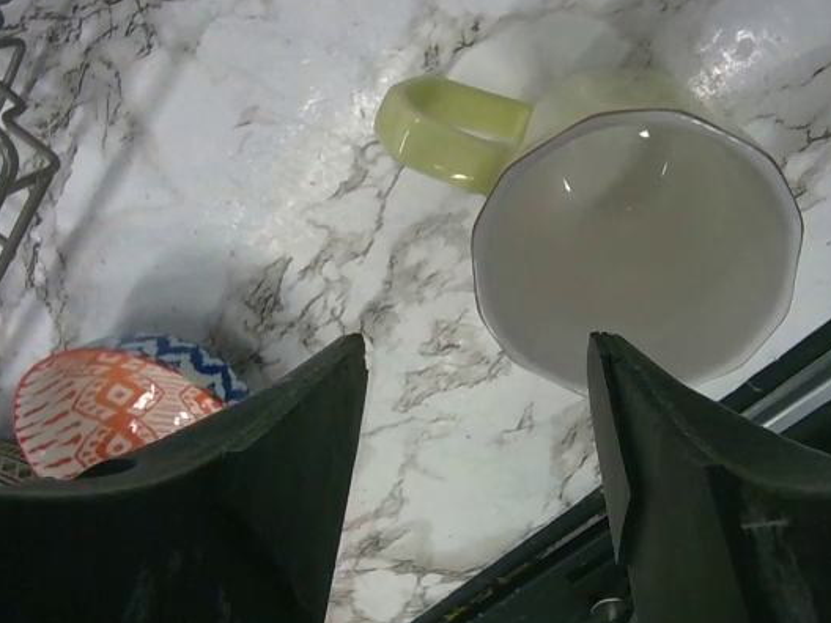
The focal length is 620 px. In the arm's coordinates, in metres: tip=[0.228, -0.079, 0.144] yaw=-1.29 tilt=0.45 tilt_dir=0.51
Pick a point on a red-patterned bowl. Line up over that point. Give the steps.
Red-patterned bowl: at (92, 405)
Where the gripper would land: (488, 317)
Gap right in the image ≈ -0.222 m
Gap up in the image ≈ -0.113 m
Image right, in the arm's axes = (cos(yaw), sin(yaw)) = (cos(-1.29), sin(-1.29)) = (0.277, -0.961)
Image up, in the arm's axes = (-sin(yaw), cos(yaw)) = (0.961, 0.277)
Move = gap right * image right + gap up * image up = -0.222 * (0.277, -0.961) + (-0.113) * (0.961, 0.277) = (-0.170, 0.182) m
Goal = tip + move = (0.228, -0.079) + (-0.170, 0.182) = (0.058, 0.103) m
Distance to move = sqrt((-0.170)^2 + 0.182^2) = 0.249 m
Lined up before the move (within 0.02 m)? 0.249 >= 0.02, so no
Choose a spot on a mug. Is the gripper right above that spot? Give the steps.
Mug: at (595, 200)
Where the gripper would land: (488, 317)
Gap right in the image ≈ 0.031 m
Gap up in the image ≈ 0.002 m
Image right, in the arm's axes = (cos(yaw), sin(yaw)) = (cos(-1.29), sin(-1.29)) = (0.277, -0.961)
Image up, in the arm's axes = (-sin(yaw), cos(yaw)) = (0.961, 0.277)
Move = gap right * image right + gap up * image up = 0.031 * (0.277, -0.961) + 0.002 * (0.961, 0.277) = (0.011, -0.029) m
Goal = tip + move = (0.228, -0.079) + (0.011, -0.029) = (0.239, -0.108) m
Distance to move = sqrt(0.011^2 + (-0.029)^2) = 0.031 m
Lined up (within 0.02 m)? 0.031 >= 0.02, so no
